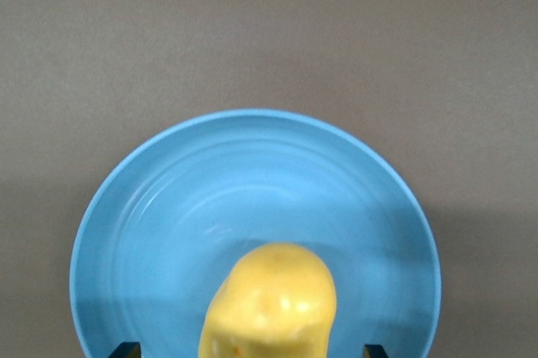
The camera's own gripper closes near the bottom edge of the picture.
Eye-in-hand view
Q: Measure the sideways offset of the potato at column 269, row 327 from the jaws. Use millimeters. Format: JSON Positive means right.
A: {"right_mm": 6}
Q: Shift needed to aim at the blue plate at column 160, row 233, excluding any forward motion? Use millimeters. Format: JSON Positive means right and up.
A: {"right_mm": -57, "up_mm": 43}
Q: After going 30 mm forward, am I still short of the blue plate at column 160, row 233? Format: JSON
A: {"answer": true}
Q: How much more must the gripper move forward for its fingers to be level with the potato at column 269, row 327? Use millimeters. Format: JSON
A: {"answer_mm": 17}
